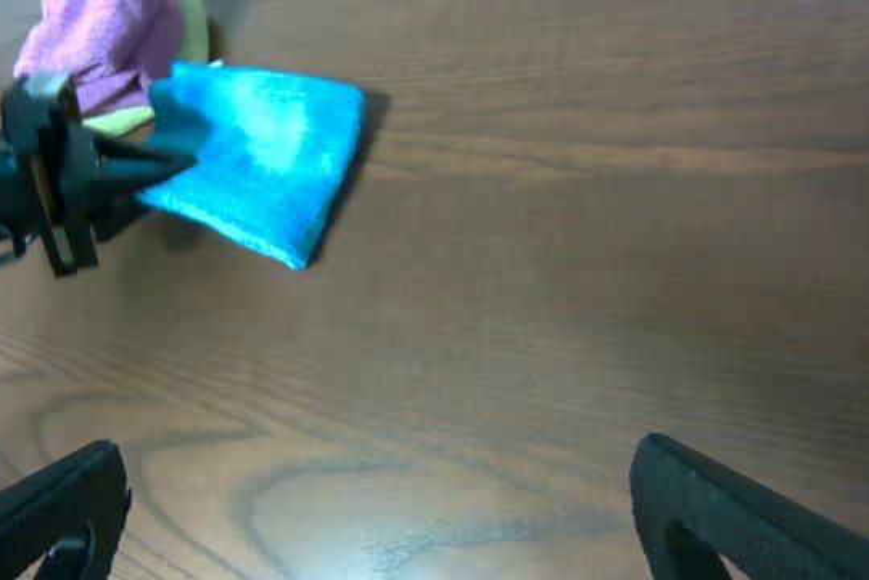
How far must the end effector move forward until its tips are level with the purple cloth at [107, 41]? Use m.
0.383
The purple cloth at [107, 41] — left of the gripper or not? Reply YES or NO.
YES
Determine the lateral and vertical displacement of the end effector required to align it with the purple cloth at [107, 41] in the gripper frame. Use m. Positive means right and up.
(-0.211, 0.079)
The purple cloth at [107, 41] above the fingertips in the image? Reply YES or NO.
YES
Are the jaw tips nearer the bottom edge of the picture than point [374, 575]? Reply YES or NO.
NO
